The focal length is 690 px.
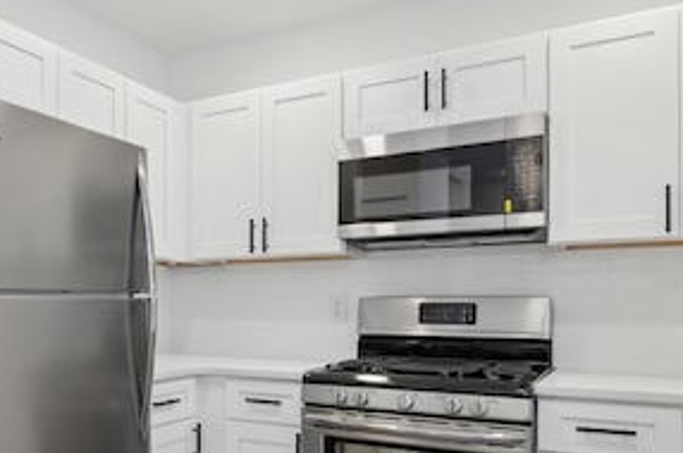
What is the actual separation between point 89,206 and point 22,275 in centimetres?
35

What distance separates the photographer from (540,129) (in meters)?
2.79

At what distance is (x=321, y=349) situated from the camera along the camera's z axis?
11.1 ft

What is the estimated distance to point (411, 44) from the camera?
3446mm

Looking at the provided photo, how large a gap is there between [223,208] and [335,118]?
0.70 m

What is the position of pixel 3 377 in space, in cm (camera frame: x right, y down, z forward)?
(-90, 40, 169)

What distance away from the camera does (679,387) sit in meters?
2.41

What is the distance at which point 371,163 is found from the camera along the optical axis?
3.04 m

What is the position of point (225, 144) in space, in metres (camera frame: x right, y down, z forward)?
(-0.58, -0.39, 3.39)

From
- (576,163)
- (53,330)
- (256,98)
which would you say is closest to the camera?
(53,330)

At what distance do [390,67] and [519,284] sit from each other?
3.51ft

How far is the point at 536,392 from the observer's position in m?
2.38

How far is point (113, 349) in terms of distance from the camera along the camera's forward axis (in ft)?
6.96

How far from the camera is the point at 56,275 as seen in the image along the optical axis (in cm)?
190

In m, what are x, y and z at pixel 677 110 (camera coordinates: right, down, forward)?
(1.13, -0.38, 2.65)

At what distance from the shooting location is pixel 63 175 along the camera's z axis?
196cm

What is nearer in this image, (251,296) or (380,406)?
(380,406)

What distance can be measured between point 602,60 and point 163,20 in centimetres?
205

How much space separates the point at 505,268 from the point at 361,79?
1020 millimetres

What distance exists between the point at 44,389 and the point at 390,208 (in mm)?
1644

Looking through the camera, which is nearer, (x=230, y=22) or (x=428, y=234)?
(x=428, y=234)

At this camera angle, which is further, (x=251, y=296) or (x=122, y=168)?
(x=251, y=296)

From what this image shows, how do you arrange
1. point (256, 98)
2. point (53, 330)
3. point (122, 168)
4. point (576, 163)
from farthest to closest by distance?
point (256, 98)
point (576, 163)
point (122, 168)
point (53, 330)
